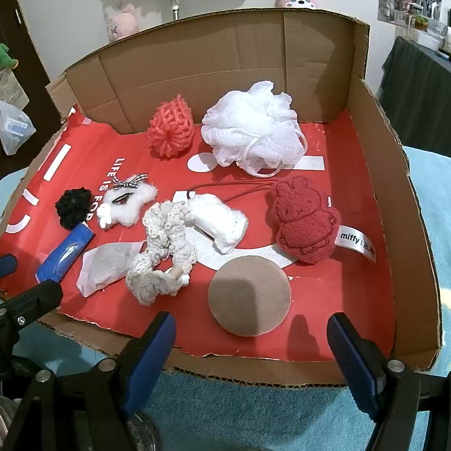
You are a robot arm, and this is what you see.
Q1. To reach the red bunny plush, does the red knit toy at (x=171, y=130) need to go left or right, judging by the image?
A1. right

Q2. In the image, to move the red knit toy to the red bunny plush, is the direction down or up?
A2. down

Q3. Given a 0.1 m finger opening, is the red bunny plush too wide? Return a boolean.
A3. false

